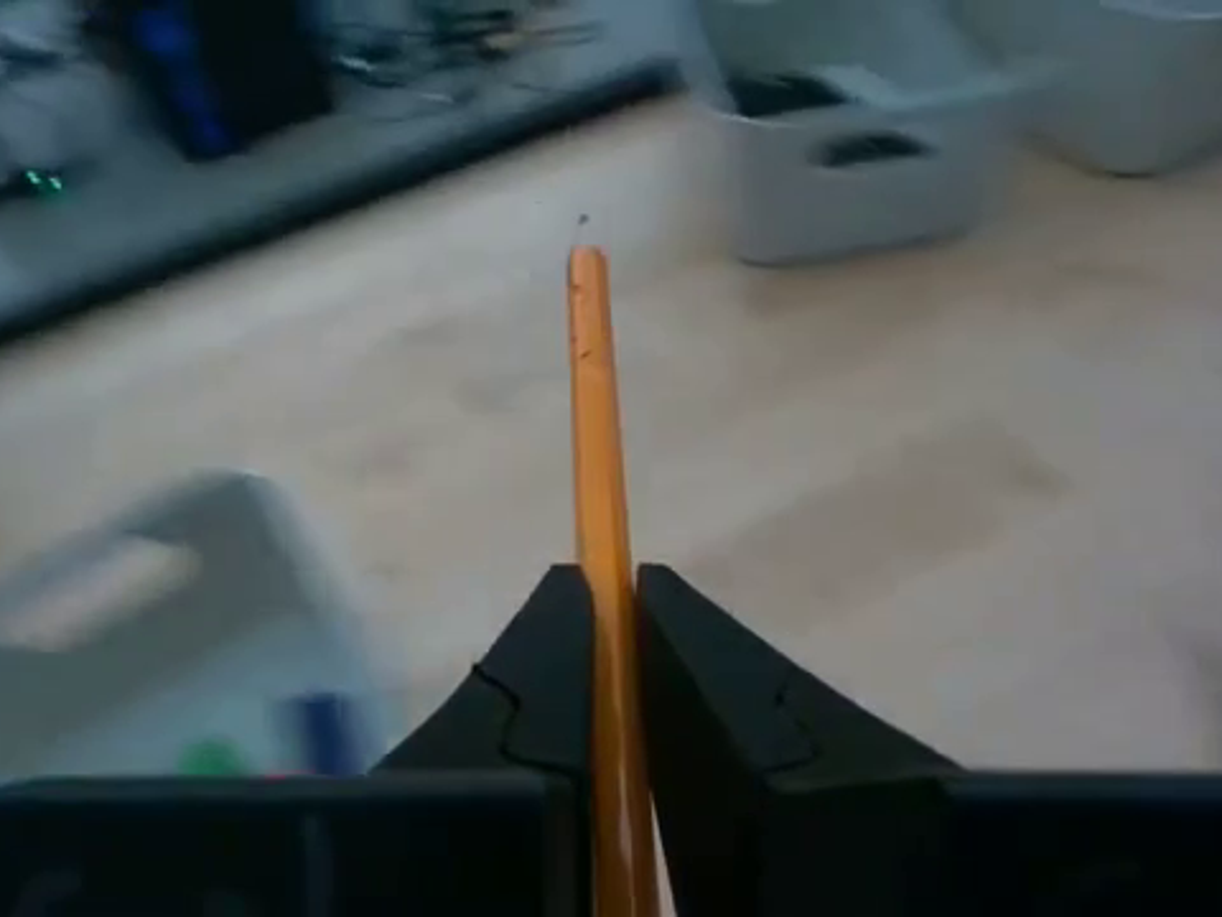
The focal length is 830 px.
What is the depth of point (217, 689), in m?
0.30
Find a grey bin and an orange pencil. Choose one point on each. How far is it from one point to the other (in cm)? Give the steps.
Grey bin: at (866, 161), depth: about 36.1 cm
Orange pencil: at (622, 818), depth: about 8.3 cm
Difference across the image: about 21.8 cm
Depth difference = 36.1 - 8.3 = 27.8 cm
Straight-line distance = sqrt(difference across the image^2 + depth difference^2) = sqrt(21.8^2 + 27.8^2) = 35.3 cm
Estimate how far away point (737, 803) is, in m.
0.06
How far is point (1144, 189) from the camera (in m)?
0.41
